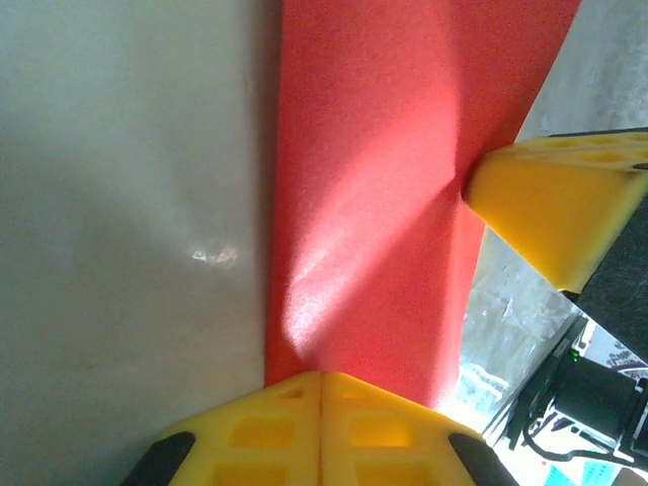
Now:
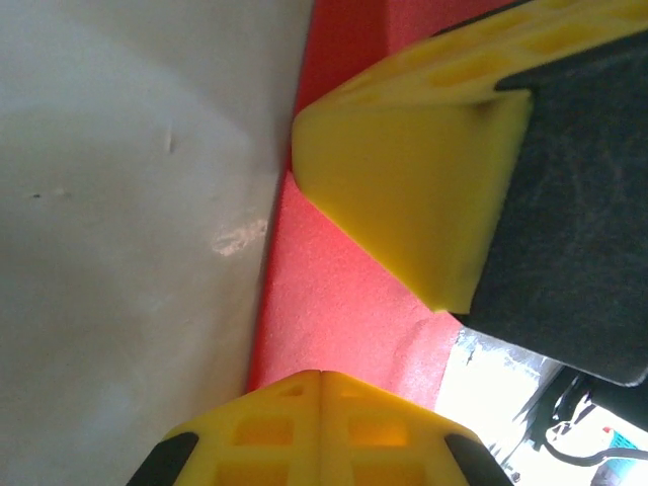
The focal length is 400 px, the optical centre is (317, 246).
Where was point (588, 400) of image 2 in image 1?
[552, 406]
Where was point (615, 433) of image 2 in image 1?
[551, 467]
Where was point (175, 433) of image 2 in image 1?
on the gripper
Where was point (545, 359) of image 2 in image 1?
[533, 351]
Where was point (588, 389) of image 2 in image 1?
[555, 394]
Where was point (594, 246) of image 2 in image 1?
out of view
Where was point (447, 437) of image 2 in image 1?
on the gripper
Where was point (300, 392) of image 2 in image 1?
on the gripper
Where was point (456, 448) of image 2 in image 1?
on the gripper
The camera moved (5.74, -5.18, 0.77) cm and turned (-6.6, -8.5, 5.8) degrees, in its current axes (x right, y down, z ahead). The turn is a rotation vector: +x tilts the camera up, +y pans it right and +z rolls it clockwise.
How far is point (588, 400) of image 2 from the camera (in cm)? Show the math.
Match in image 1: (552, 406)
Lens distortion: small
Without the rotation = (552, 406) rotated by (6.6, 8.5, -5.8) degrees = (643, 340)
Shift in y = 340 − 400 = -60 px
Pixels from centre = 340 − 246 = 94 px
Depth = (focal length × move down − pixels from centre × move ahead) / shift = (400 × (-5.18) − 94 × 0.77) / (-60) = (-2072 − 72.38) / (-60) = -2144.38 / (-60) = 35.7 cm
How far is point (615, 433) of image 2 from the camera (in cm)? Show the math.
Match in image 1: (551, 467)
Lens distortion: small
Without the rotation = (551, 467) rotated by (6.6, 8.5, -5.8) degrees = (644, 402)
Shift in y = 402 − 433 = -31 px
Pixels from centre = 402 − 246 = 156 px
Depth = (focal length × move down − pixels from centre × move ahead) / shift = (400 × (-5.18) − 156 × 0.77) / (-31) = (-2072 − 120.12) / (-31) = -2192.12 / (-31) = 70.7 cm
